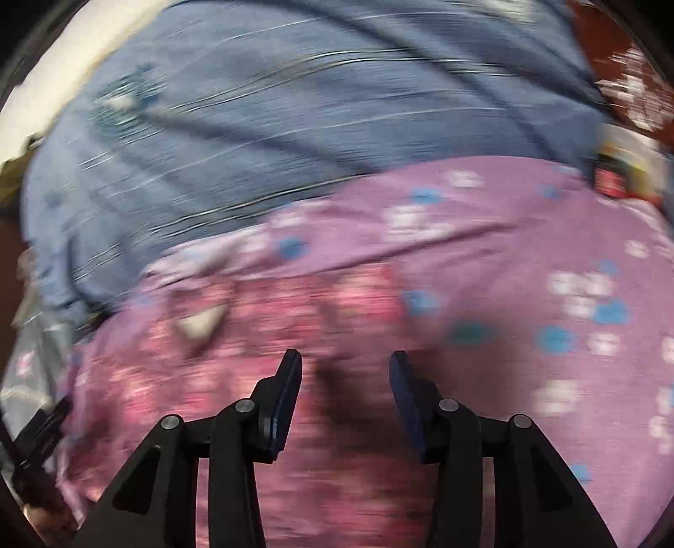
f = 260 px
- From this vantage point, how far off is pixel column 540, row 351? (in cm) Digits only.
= 12.9
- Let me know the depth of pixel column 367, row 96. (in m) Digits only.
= 0.210
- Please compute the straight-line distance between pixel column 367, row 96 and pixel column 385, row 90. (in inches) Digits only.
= 0.8
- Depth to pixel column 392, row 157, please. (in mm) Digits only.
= 244
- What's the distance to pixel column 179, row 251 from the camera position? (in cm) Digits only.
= 27.1
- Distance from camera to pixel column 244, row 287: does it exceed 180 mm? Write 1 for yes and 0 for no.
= 1
